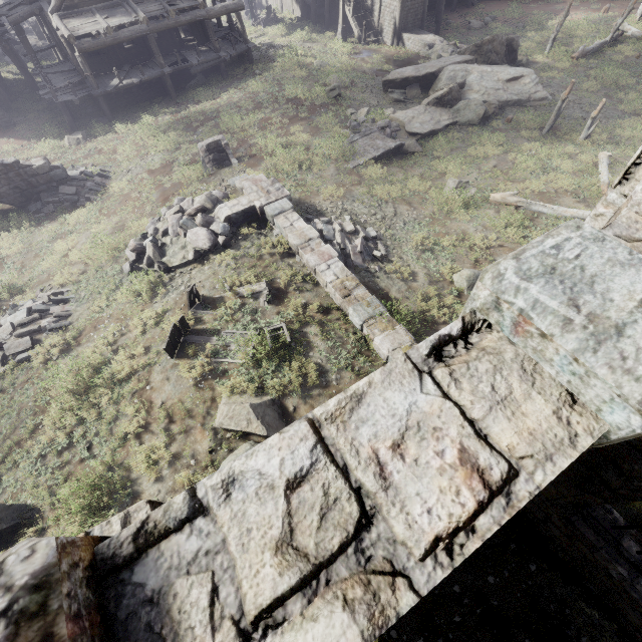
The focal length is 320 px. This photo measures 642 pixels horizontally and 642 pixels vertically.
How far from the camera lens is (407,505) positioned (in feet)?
3.37

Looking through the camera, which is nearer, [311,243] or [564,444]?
[564,444]

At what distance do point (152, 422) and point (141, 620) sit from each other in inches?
302

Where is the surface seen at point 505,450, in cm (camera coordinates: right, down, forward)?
(63, 45, 110)

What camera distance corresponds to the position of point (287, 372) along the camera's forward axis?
314 inches

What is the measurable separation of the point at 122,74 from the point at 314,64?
1320 cm

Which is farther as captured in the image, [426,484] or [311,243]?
[311,243]

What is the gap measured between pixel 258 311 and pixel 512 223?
32.3 feet

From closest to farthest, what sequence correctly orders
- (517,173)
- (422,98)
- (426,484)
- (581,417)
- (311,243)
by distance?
(426,484)
(581,417)
(311,243)
(517,173)
(422,98)

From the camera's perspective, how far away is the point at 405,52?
88.7 ft

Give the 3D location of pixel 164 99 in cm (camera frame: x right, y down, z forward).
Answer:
(-1175, -1655, 2402)

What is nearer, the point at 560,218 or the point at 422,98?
the point at 560,218

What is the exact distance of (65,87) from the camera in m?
21.3

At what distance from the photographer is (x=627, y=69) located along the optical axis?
22.1 metres

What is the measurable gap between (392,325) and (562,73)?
26.6 metres

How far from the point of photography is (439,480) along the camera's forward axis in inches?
41.8

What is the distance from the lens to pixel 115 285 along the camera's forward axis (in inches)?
445

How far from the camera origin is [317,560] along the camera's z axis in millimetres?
959

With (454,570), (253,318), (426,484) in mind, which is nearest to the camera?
(426,484)

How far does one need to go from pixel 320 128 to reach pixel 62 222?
13634 millimetres

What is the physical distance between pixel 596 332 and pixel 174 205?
14.3 metres

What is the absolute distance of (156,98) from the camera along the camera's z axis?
78.9 feet

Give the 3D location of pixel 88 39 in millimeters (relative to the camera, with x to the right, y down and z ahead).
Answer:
(-14039, -17011, 19406)
